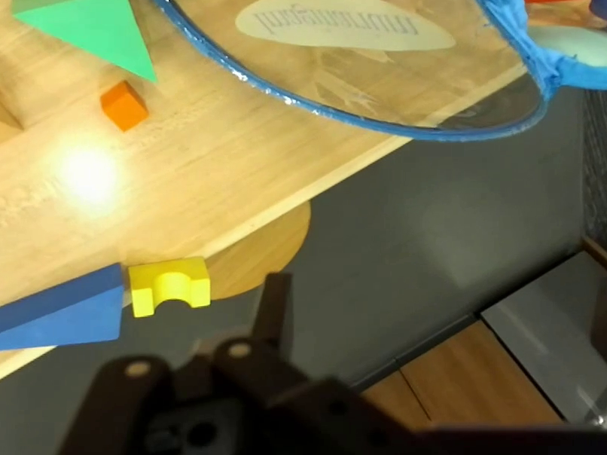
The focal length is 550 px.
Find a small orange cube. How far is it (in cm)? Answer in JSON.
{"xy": [123, 105], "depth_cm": 43.6}
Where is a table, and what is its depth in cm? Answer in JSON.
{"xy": [26, 221], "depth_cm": 48.3}
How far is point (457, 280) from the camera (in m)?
2.658
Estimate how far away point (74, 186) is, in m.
0.485
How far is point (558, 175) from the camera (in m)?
2.494
